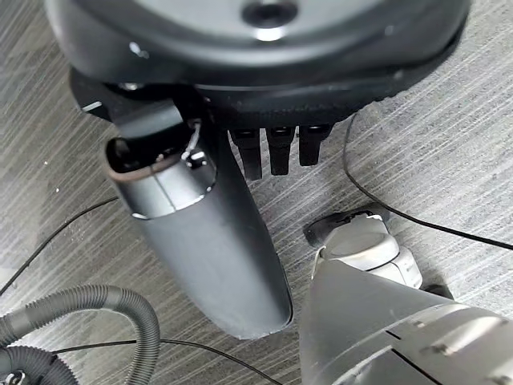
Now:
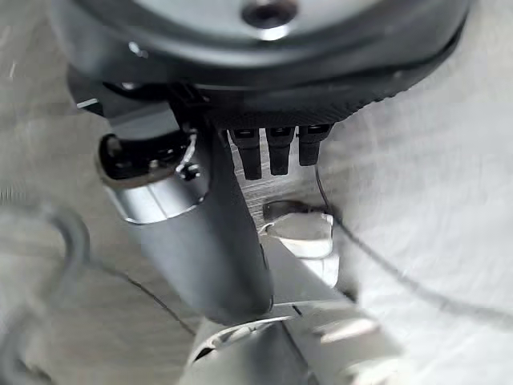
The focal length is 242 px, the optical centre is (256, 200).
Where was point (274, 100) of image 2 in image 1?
on the gripper
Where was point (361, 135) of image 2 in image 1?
[369, 129]
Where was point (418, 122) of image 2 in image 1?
[420, 95]
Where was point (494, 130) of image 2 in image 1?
[499, 72]
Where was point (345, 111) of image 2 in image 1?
on the gripper
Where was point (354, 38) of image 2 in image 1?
on the gripper
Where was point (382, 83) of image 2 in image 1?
on the gripper
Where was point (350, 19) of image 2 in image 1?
on the gripper
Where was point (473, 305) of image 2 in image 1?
out of view
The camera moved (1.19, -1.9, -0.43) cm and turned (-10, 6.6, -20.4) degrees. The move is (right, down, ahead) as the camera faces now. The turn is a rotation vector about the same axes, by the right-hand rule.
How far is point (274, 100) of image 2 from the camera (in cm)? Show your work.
Same point in image 1: it moves with the camera, so can't triangulate
Estimated depth ≈ 6.1 cm
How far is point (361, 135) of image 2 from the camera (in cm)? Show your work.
Same point in image 1: (369, 129)
Lens distortion: small
Corrected for the turn = (369, 129) rotated by (10, -6.6, 20.4) degrees = (367, 127)
Disparity in y = 127 - 135 = -8 px, too small to triangulate
Estimated depth ≈ 58.6 cm
